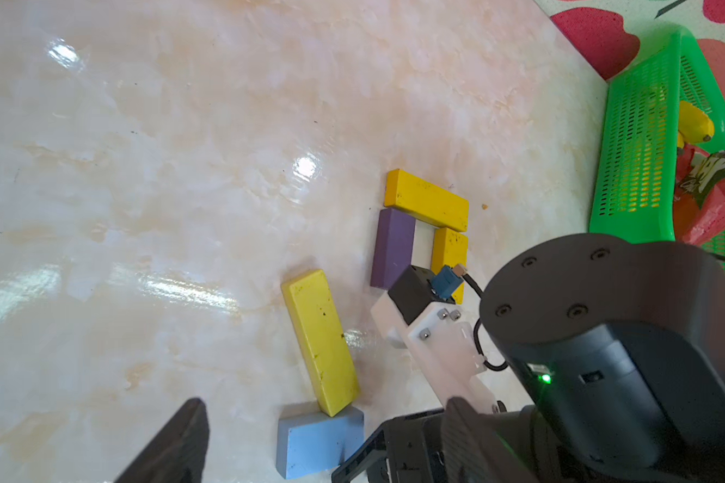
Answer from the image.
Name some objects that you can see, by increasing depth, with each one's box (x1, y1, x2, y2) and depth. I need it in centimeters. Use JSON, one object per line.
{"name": "blue block", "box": [277, 405, 364, 479], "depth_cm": 23.3}
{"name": "purple block", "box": [370, 208, 416, 289], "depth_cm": 29.3}
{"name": "yellow block", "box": [384, 169, 469, 232], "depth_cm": 31.8}
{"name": "yellow block", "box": [431, 228, 468, 305], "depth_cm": 32.8}
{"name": "yellow fruit", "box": [678, 101, 715, 144], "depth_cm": 47.2}

